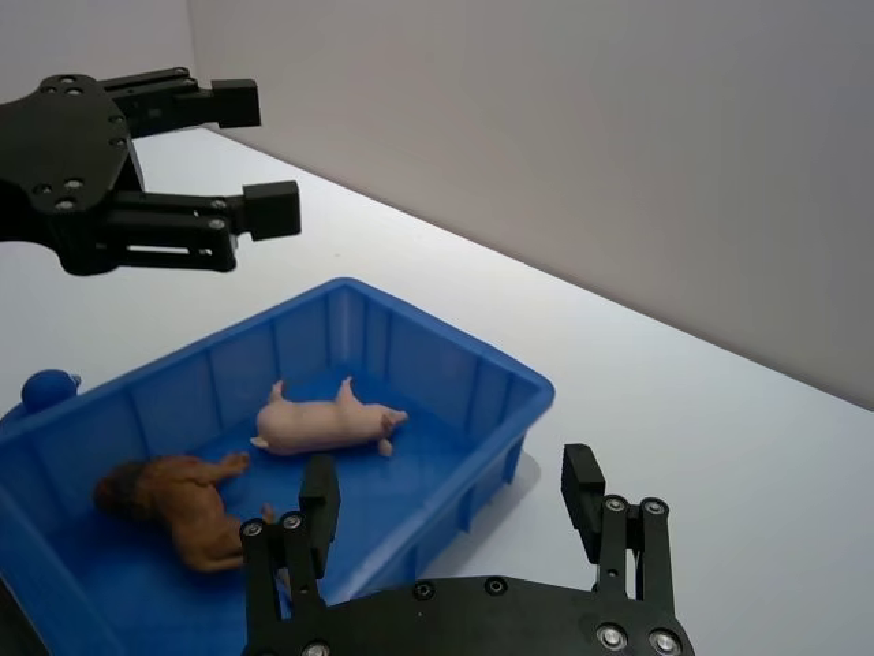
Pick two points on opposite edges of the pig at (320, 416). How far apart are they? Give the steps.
Real size ≈ 9.6 cm
Endpoints: (257, 416), (407, 416)
Size in pixels = 407 − 257 = 150 px
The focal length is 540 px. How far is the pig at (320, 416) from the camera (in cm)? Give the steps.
Distance = focal length × real size / size in pixels = 540 × 9.6 / 150 = 34.6 cm
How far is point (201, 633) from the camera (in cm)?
24.8
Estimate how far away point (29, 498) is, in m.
0.257
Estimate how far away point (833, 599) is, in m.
0.303
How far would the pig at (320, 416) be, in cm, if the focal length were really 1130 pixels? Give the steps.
Distance = focal length × real size / size in pixels = 1130 × 9.6 / 150 = 72.3 cm
